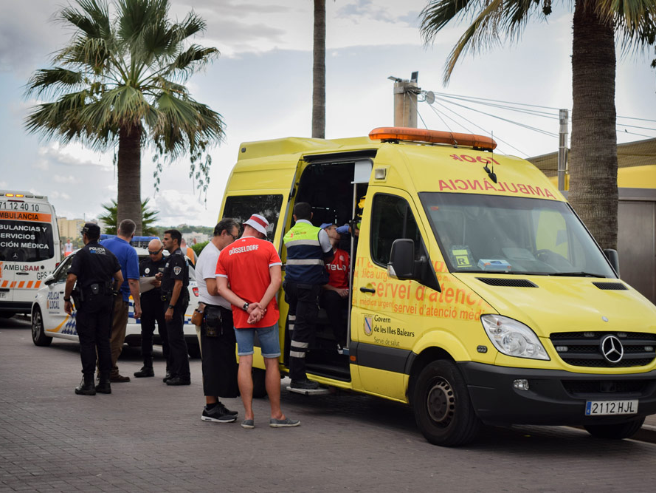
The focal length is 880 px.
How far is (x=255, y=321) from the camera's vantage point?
797 cm

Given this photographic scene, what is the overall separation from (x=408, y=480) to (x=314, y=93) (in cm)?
1424

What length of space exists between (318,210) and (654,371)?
15.9 ft

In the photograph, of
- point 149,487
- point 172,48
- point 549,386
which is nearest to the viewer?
point 149,487

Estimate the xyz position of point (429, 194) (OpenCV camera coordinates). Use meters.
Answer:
(0.92, -0.48, 8.05)

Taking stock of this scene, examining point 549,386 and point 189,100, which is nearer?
point 549,386

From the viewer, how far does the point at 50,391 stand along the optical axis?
10.0 meters

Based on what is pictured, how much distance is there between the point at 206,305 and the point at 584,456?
3691 mm

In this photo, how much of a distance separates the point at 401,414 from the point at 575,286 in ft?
8.57

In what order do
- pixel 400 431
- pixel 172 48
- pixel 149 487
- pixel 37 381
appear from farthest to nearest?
pixel 172 48, pixel 37 381, pixel 400 431, pixel 149 487

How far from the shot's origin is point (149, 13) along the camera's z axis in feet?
69.0

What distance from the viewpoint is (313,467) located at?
6.54 m

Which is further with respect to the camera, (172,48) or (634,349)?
(172,48)

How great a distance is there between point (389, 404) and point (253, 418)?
7.37ft

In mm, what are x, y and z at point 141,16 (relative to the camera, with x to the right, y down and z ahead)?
(-4422, -5436, 20959)

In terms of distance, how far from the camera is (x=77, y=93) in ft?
68.9

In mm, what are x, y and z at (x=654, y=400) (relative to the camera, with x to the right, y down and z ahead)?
(2676, 1265, 7254)

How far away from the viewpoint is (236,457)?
681 cm

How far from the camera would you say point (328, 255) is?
9172 millimetres

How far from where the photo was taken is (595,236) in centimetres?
1143

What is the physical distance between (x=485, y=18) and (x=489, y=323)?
6620 mm

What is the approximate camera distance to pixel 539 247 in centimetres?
810

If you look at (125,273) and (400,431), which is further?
(125,273)
